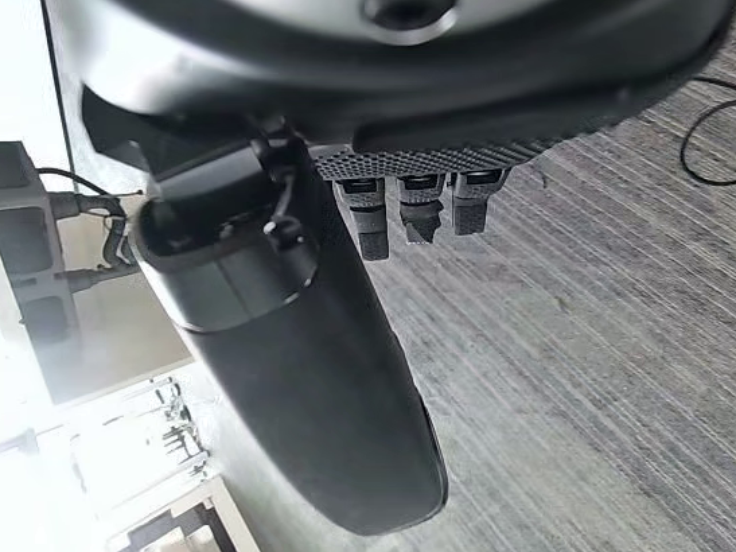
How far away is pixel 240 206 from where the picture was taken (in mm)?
62

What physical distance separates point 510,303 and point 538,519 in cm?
45.0

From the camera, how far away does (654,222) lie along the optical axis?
0.553m

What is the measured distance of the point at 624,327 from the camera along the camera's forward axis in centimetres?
61.3

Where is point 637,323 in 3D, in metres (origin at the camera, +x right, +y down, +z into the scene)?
(0.396, 0.070, 0.600)

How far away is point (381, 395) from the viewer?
0.070 m

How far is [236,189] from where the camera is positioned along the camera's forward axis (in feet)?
0.197

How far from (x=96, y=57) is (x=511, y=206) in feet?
2.343

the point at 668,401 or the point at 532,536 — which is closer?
the point at 668,401

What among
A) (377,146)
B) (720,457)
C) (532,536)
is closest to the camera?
(377,146)

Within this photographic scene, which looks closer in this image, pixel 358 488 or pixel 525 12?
pixel 525 12

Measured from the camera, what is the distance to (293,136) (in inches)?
2.35

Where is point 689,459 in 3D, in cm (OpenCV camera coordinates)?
(46.4, 26.6, 58.5)

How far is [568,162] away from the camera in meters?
0.610

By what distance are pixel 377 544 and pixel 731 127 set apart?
1.408 m

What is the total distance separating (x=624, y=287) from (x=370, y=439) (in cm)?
64.9

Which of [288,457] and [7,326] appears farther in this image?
[7,326]

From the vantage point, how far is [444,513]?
102.5 centimetres

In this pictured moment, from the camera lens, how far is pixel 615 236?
587mm

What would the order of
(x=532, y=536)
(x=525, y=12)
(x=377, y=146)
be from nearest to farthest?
(x=525, y=12) < (x=377, y=146) < (x=532, y=536)

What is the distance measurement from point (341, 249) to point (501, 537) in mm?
1060

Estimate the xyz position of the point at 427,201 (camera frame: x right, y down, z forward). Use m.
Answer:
(0.023, -0.030, 0.163)

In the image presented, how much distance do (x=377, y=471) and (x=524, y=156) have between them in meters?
0.070
